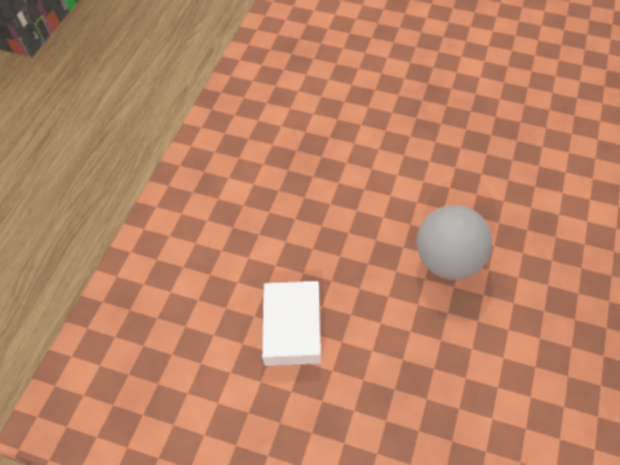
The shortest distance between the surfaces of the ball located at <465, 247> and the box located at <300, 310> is 3.6 in.
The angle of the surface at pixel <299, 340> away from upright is 90 deg.
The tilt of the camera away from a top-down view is 33 deg.
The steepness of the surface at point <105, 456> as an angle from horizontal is 0 deg.
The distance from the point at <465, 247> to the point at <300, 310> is 5.9 in.
